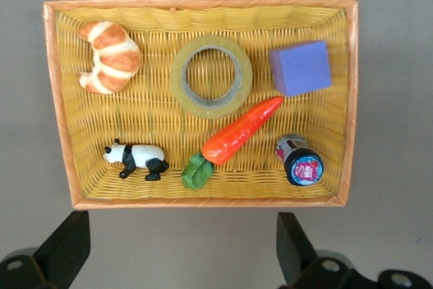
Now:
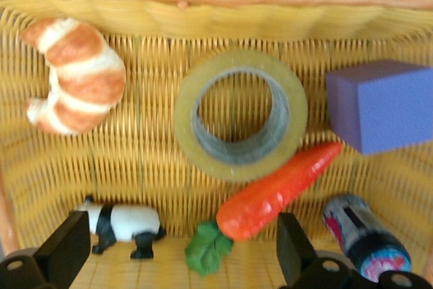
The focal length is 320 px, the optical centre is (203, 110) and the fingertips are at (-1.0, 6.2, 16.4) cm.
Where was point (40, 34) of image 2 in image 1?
[89, 30]
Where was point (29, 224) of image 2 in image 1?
[79, 154]
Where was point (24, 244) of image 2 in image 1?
[77, 167]
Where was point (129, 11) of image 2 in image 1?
[141, 15]
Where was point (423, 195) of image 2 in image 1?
[335, 128]
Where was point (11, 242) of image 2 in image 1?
[71, 163]
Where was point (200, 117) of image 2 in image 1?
[189, 83]
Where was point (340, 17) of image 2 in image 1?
[268, 13]
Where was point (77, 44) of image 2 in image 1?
[112, 35]
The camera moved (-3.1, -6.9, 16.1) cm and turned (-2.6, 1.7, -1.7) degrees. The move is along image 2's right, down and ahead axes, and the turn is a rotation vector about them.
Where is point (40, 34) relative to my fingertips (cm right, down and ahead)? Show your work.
In image 1: (89, 30)
Lens distortion: small
With the camera's turn undone = (89, 30) rotated by (2.6, -1.7, 1.7) degrees = (79, 10)
Shift in x = 79 − 40 = 39 px
Pixels from centre = 79 − 203 = -124 px
Depth = (focal length × move right − pixels from centre × move ahead) / shift = (320 × (-3.1) − (-124) × 16.1) / 39 = (-992 − (-1996.4)) / 39 = 1004.4 / 39 = 25.8 cm
Right of the camera = (x − centre x) × depth / focal length = (40 − 203) × 25.8 / 320 = -13.1 cm
Down from the camera = (y − centre y) × depth / focal length = (34 − 110) × 25.8 / 320 = -6.1 cm
From the fingertips = (right, down, depth) − fingertips = (-13.1, -6.1, 25.8) − (-1.0, 6.2, 16.4) = (-12.1, -12.3, 9.4) cm
Between the fingers? no
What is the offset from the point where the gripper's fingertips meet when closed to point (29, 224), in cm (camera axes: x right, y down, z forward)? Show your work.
In image 1: (79, 154)
Lens distortion: small
With the camera's turn undone = (79, 154) rotated by (2.6, -1.7, 1.7) degrees = (68, 136)
Shift in y = 136 − 224 = -88 px
Pixels from centre = 136 − 110 = 26 px
Depth = (focal length × move down − pixels from centre × move ahead) / shift = (320 × (-6.9) − 26 × 16.1) / (-88) = (-2208 − 418.6) / (-88) = -2626.6 / (-88) = 29.8 cm
Right of the camera ≈ -16.4 cm
Down from the camera ≈ 10.8 cm
From the fingertips = (right, down, depth) − fingertips = (-16.4, 10.8, 29.8) − (-1.0, 6.2, 16.4) = (-15.4, 4.6, 13.4) cm
Between the fingers? no
